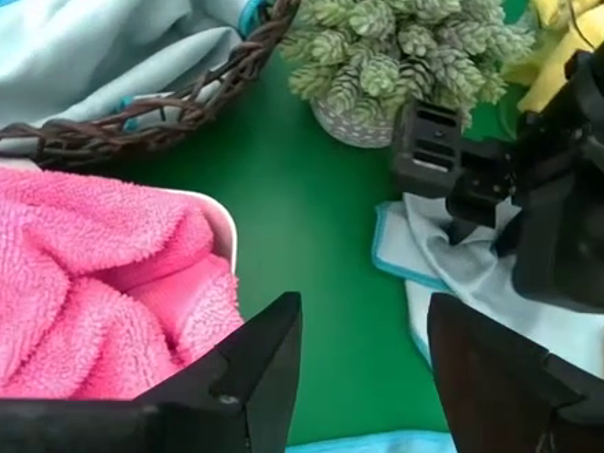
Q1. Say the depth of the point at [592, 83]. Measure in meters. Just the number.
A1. 0.183

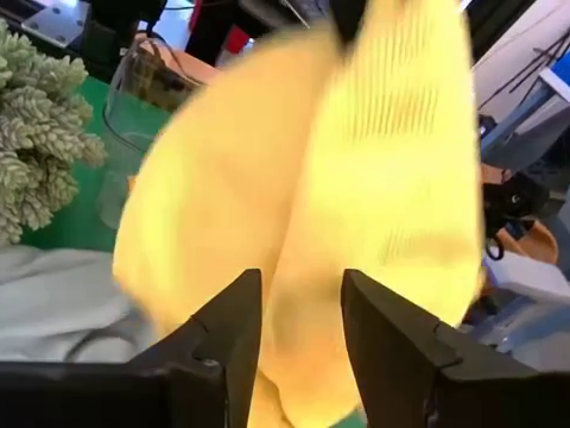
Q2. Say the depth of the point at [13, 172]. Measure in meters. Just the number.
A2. 0.201

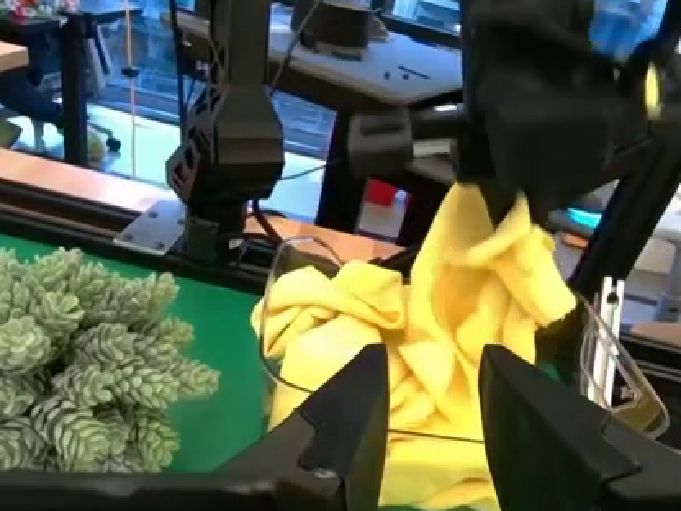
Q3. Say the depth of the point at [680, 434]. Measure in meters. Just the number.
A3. 0.520

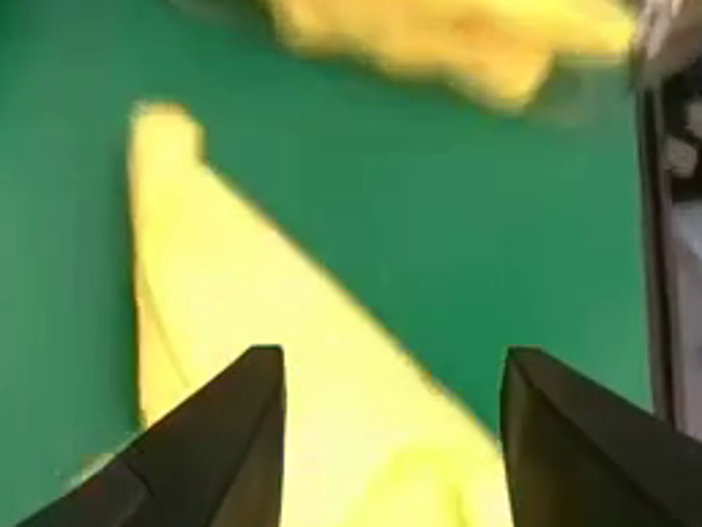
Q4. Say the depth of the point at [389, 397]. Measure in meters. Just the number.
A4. 0.296

